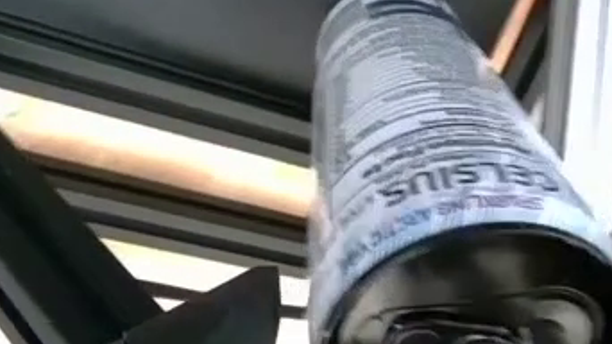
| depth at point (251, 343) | 9.3 cm |
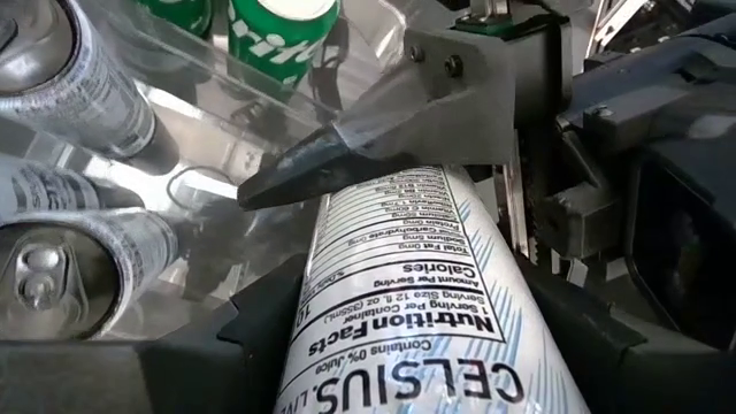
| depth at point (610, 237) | 12.0 cm |
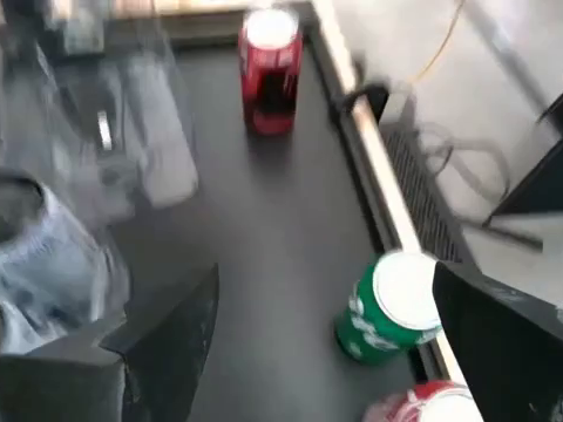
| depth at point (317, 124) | 47.7 cm |
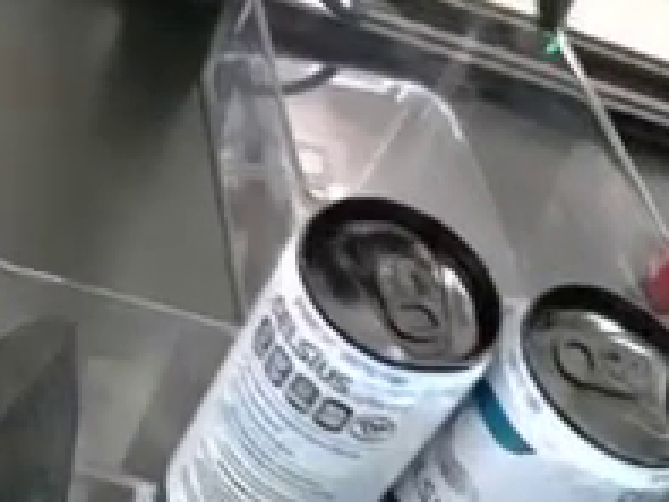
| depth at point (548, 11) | 33.5 cm |
